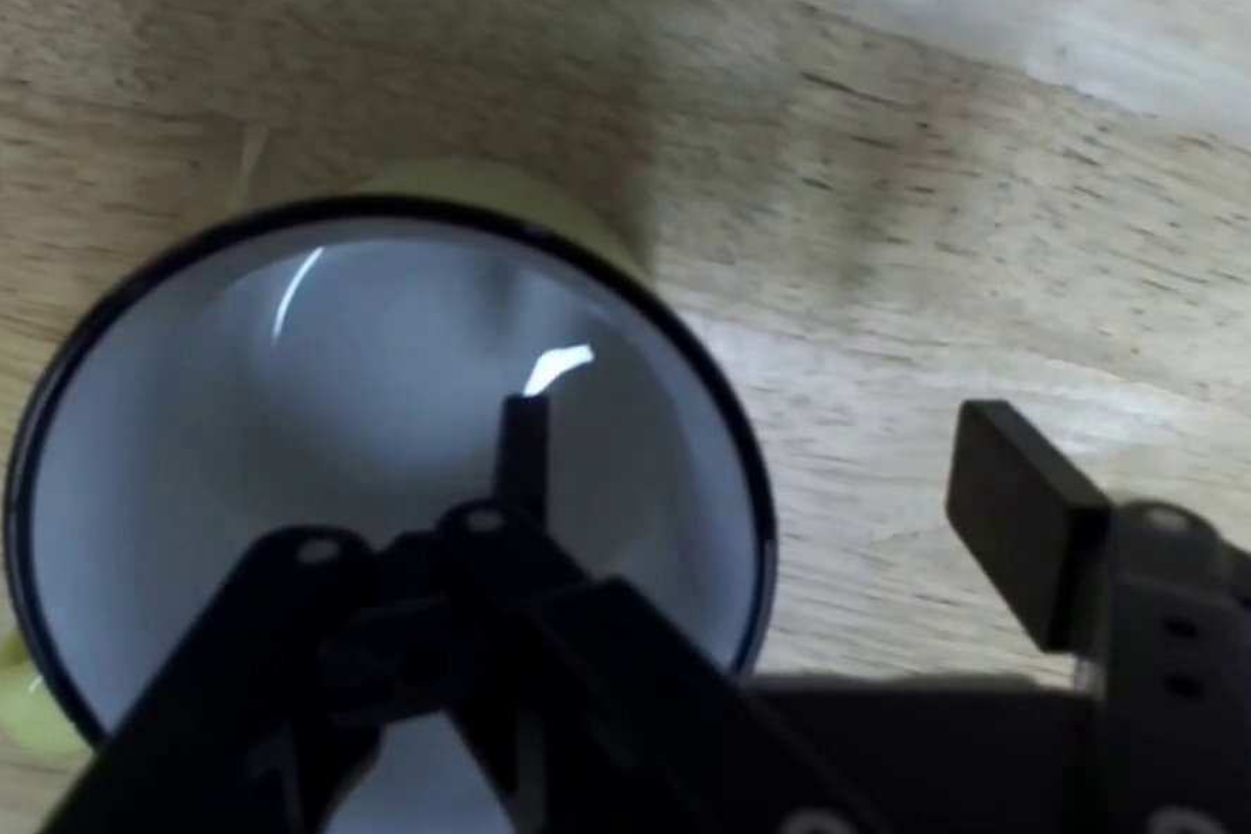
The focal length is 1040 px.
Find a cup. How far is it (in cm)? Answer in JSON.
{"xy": [278, 383], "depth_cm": 20.1}
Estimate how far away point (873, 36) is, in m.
0.197
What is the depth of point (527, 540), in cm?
11.8
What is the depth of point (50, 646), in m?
0.132
